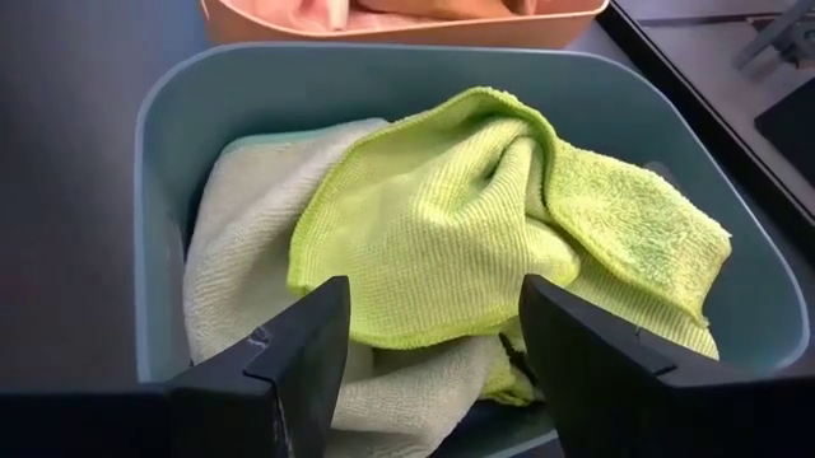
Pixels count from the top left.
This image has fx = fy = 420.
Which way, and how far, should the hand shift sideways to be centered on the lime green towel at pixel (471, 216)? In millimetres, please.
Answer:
12 millimetres right
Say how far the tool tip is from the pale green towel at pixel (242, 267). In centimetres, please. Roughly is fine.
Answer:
Around 8 centimetres
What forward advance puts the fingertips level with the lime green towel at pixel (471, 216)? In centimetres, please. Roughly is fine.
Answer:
Around 4 centimetres
